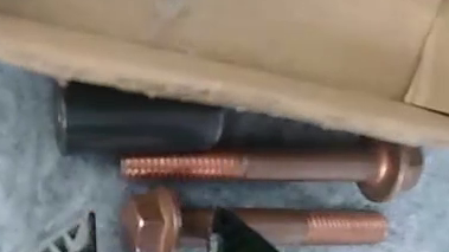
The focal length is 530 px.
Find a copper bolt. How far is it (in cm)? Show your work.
Pixel: (385, 169)
Opposite edges: (121, 171), (421, 171)
Size in pixels = 421 - 121 = 300 px
Physical size: about 7.4 cm
Depth = focal length * physical size / size in pixels = 530 * 7.4 / 300 = 13.1 cm
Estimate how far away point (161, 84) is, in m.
0.083
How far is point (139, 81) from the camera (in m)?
0.082
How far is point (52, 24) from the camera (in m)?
0.114
